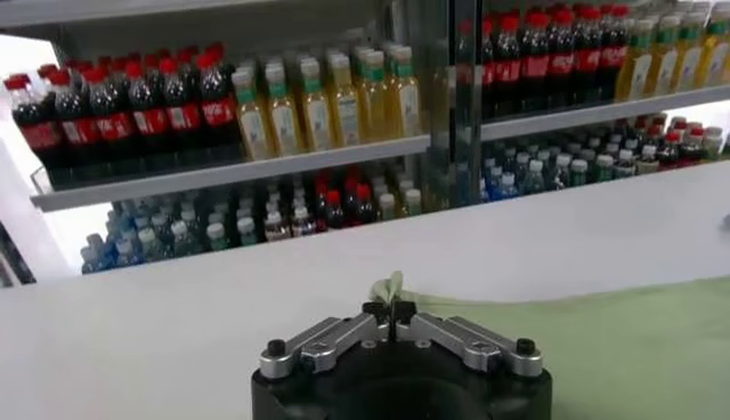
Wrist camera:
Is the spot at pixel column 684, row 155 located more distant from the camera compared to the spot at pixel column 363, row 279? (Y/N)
Y.
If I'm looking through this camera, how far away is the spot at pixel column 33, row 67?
Approx. 1196 mm.
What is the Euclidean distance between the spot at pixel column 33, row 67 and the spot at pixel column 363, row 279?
Approx. 1477 mm.
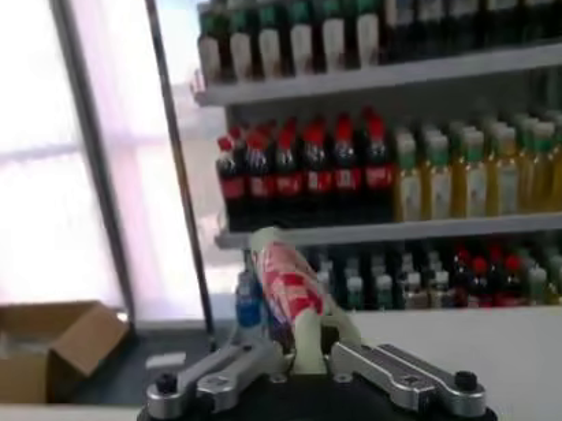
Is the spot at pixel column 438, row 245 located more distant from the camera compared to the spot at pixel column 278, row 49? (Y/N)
Y.
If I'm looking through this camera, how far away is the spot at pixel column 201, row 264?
Approx. 1083 mm.
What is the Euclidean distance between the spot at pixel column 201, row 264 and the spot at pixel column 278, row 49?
Approx. 530 mm.
